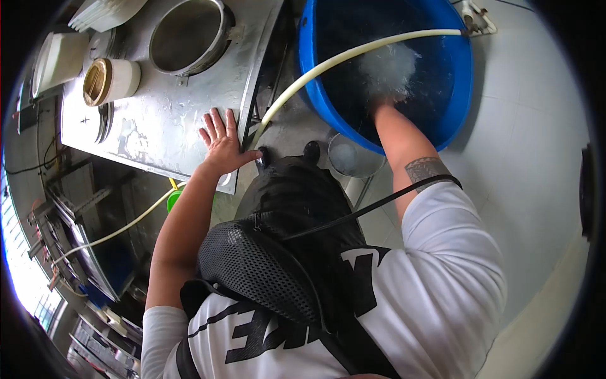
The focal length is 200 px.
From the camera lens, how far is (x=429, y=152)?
249 millimetres

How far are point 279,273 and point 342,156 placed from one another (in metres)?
0.970

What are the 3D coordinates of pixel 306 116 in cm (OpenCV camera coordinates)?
(4.9, -48.8, 117.6)

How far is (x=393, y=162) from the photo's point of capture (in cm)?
31.9

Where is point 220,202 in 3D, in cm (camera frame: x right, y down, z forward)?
(-62.8, 7.6, 146.7)

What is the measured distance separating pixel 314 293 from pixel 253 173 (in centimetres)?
127.6

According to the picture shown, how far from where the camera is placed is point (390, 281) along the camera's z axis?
152 millimetres

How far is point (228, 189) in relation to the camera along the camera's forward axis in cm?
52.7

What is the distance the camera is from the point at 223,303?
7.07 inches

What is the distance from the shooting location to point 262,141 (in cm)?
120.5

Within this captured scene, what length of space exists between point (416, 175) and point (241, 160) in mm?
378

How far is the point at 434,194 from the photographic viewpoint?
7.64 inches

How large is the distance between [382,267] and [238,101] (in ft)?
1.523

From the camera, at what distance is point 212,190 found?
0.401m

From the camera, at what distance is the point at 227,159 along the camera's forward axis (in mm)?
433

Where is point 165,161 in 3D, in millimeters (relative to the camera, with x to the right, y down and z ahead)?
(-415, -99, 497)
